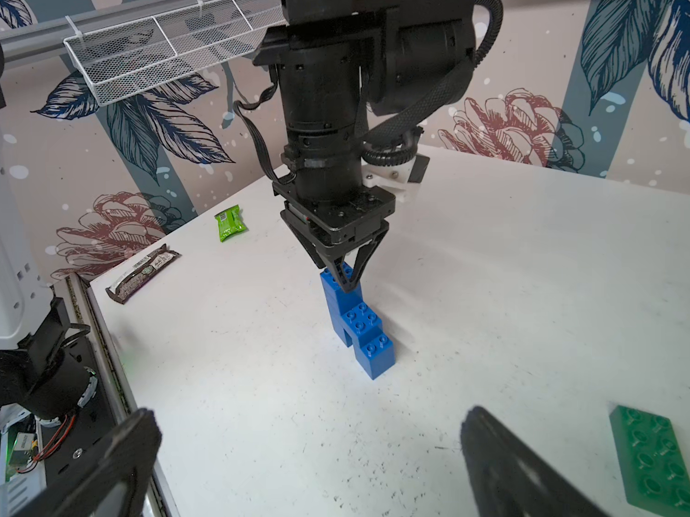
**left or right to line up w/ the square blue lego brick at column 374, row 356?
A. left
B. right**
B.

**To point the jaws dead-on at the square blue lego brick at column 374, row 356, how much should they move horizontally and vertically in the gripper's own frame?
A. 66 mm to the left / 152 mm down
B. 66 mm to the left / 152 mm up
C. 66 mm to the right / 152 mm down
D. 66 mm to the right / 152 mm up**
C.

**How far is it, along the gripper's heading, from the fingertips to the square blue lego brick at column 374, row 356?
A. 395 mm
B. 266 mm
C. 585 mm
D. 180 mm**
D.

